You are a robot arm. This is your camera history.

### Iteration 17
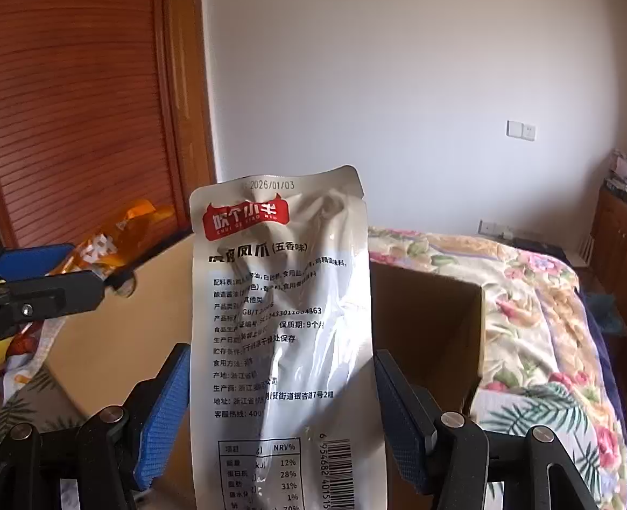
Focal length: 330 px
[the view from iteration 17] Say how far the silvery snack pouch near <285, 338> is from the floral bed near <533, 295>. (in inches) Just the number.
40.6
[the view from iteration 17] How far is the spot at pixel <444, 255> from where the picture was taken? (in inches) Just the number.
42.5

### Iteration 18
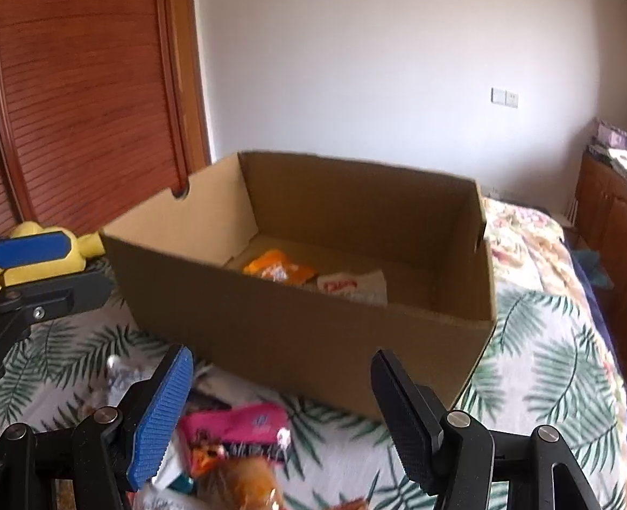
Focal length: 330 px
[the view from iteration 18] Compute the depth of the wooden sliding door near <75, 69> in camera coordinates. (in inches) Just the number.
25.9
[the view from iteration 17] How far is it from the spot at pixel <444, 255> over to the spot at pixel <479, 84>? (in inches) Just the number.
41.5
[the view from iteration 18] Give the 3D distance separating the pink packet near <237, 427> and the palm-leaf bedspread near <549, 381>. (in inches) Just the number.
11.1
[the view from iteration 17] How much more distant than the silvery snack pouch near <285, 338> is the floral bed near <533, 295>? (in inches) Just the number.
29.9
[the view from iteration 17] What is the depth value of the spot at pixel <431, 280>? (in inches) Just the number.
10.7
